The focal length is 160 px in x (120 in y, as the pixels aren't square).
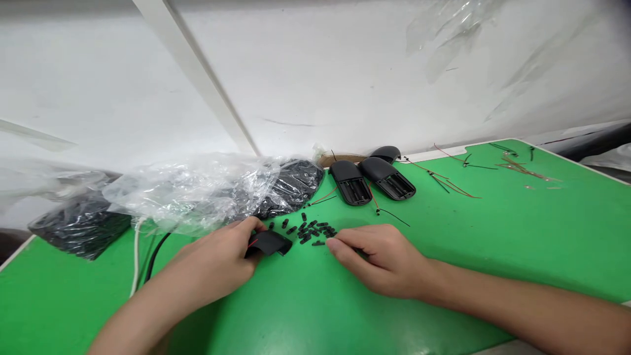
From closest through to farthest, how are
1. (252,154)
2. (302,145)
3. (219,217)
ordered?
(219,217) < (252,154) < (302,145)

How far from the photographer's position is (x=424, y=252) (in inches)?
8.99

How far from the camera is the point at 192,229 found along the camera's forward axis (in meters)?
0.222

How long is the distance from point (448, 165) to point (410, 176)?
0.115m

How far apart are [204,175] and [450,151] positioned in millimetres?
557

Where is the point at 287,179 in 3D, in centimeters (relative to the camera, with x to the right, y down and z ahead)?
(-6.2, 0.4, 30.3)

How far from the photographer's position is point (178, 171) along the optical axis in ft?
0.754

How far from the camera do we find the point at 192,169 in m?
0.233

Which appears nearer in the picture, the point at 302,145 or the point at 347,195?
the point at 347,195

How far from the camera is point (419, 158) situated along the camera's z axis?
388 millimetres

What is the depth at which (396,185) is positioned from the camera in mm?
314

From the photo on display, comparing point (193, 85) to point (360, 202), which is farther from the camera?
point (360, 202)

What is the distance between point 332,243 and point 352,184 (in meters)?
0.173

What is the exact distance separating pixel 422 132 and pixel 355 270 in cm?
43.0

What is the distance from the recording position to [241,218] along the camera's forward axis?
264 millimetres

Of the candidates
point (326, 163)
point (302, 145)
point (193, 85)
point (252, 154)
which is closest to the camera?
point (193, 85)

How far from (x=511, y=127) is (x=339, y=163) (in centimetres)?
62.0

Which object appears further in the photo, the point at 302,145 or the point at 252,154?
the point at 302,145

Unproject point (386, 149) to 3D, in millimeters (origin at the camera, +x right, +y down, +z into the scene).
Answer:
(164, -89, 378)

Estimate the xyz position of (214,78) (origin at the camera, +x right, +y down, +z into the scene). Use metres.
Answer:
(-0.134, -0.168, 0.199)

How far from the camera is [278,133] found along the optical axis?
30.1 cm

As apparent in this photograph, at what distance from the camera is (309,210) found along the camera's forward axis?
29.1 cm

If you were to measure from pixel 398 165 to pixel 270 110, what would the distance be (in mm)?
317
